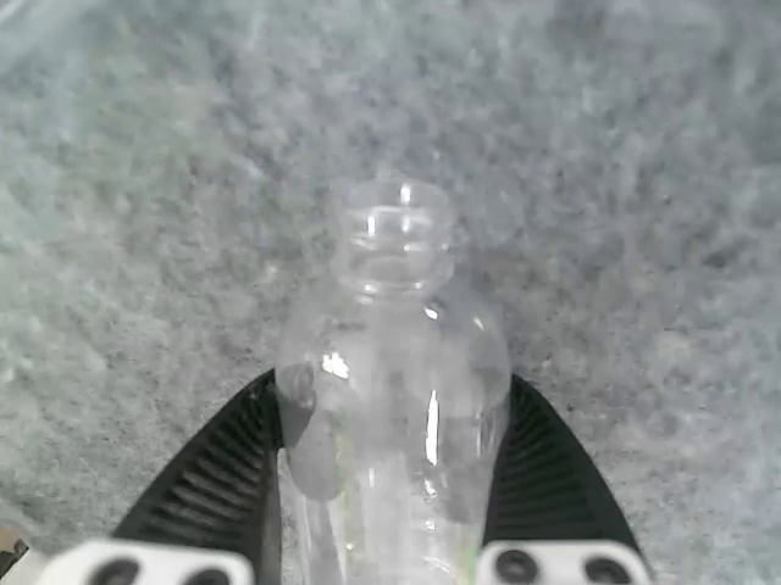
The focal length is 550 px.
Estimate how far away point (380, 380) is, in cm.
12.0
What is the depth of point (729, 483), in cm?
13.1
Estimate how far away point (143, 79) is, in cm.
10.3
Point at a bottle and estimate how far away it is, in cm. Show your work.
Location: (394, 362)
Endpoints: (276, 380), (509, 380)
Size in the image = 509 − 276 = 233 px
Actual size ≈ 5.1 cm
Depth = focal length × actual size / size in the image = 550 × 5.1 / 233 = 12.0 cm
